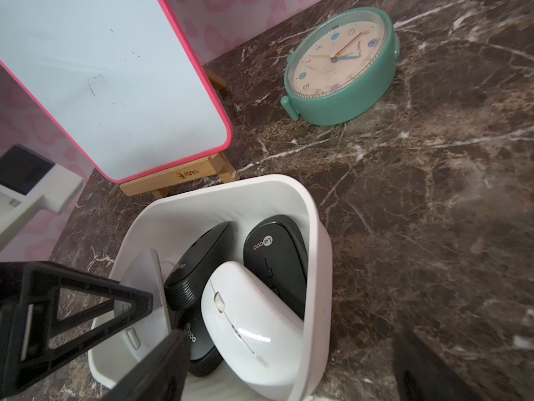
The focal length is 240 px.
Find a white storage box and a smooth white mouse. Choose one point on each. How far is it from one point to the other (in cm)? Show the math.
White storage box: at (179, 217), depth: about 28.5 cm
Smooth white mouse: at (255, 328), depth: about 16.8 cm
Difference in the image plane: about 12.6 cm
Depth difference = 28.5 - 16.8 = 11.7 cm
Straight-line distance = sqrt(difference in the image plane^2 + depth difference^2) = sqrt(12.6^2 + 11.7^2) = 17.2 cm
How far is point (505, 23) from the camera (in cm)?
21.8
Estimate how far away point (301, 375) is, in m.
0.13
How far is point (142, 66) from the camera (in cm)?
24.3
